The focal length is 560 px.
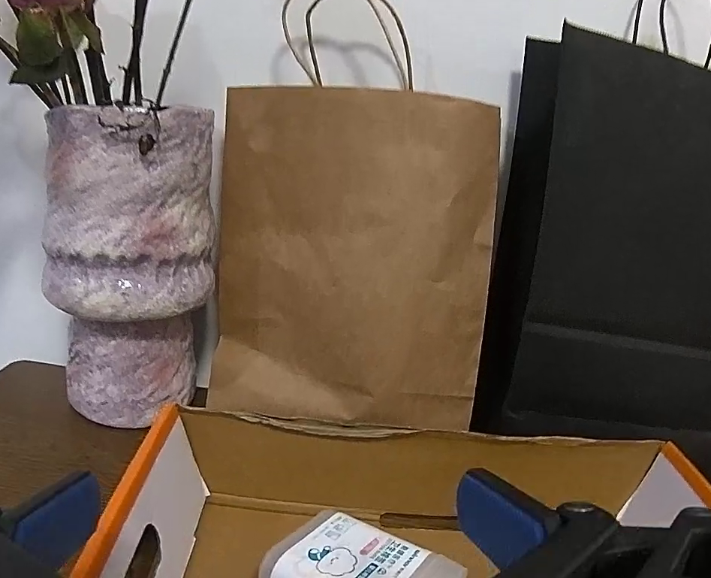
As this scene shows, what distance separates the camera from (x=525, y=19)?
1.352ft

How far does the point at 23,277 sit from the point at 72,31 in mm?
289

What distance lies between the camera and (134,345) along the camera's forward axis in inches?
15.17

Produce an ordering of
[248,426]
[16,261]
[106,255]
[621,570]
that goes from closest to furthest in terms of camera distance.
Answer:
1. [621,570]
2. [248,426]
3. [106,255]
4. [16,261]

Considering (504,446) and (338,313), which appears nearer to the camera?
(504,446)

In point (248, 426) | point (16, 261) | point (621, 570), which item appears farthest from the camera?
point (16, 261)

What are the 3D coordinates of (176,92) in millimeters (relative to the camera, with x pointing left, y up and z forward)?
(146, 169, 438)

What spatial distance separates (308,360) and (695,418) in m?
0.31

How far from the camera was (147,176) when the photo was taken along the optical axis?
0.34 m

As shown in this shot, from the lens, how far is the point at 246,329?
434 mm

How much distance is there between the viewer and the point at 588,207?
13.52 inches

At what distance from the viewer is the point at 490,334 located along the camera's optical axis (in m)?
0.43

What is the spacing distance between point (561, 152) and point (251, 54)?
10.11 inches

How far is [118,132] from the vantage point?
12.87 inches

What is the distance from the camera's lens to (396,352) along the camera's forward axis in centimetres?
40.7

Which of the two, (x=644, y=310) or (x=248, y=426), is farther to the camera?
(x=644, y=310)

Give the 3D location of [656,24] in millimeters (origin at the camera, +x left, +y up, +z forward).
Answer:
(-273, 236, 406)

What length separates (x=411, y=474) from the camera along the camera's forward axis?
331 millimetres

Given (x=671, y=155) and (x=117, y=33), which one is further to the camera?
(x=117, y=33)

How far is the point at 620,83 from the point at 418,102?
144mm

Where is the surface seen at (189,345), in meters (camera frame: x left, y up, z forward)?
(0.132, -0.044, 0.431)

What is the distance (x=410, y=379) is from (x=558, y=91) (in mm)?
229

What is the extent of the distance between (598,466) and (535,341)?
0.311 ft
